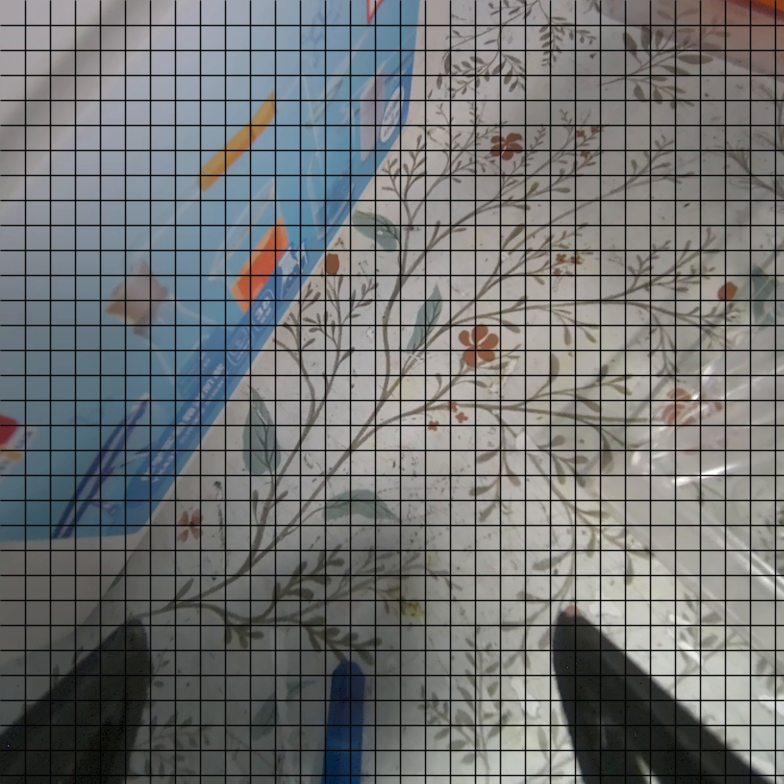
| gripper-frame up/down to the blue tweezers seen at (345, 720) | down: 2.2 inches |
